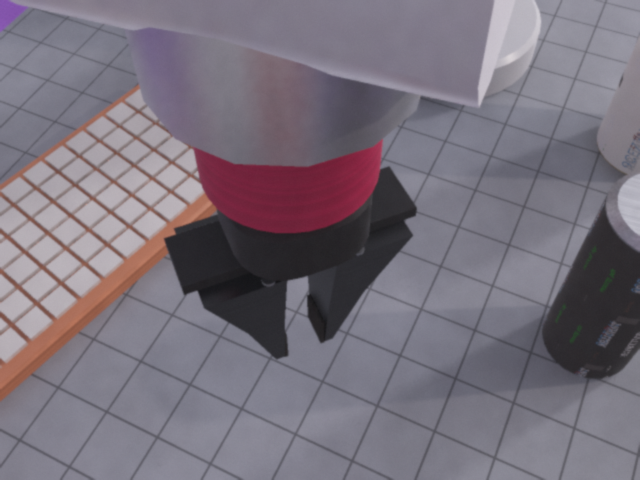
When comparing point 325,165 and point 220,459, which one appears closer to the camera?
point 325,165

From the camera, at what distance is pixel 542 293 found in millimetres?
448

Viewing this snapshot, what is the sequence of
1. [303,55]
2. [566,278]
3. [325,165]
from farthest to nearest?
[566,278] > [325,165] > [303,55]

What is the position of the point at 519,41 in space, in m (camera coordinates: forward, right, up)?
(0.534, 0.153, 0.152)

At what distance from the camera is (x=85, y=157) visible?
0.50 metres

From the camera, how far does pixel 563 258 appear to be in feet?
1.52

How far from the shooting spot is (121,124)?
52.2 centimetres

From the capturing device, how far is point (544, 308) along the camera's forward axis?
441 mm

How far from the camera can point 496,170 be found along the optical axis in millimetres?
507

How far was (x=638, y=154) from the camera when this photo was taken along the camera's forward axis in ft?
1.57

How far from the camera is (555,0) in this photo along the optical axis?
2.022ft

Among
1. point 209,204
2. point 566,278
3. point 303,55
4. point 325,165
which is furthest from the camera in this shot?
point 209,204

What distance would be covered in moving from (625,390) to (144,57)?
353 millimetres

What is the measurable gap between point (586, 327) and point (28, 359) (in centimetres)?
32.0

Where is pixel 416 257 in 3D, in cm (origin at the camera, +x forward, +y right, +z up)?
(46.6, 6.4, -1.2)

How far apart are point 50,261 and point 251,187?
0.985ft

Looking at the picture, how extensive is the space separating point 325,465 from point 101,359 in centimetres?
15.2

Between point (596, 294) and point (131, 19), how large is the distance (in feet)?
0.91

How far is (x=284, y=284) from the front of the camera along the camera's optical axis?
0.25 m

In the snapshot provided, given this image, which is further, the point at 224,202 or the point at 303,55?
the point at 224,202

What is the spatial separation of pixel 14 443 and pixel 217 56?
33.2 centimetres

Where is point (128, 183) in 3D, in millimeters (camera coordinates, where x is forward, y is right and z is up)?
(486, -134, 39)

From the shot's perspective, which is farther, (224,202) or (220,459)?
(220,459)
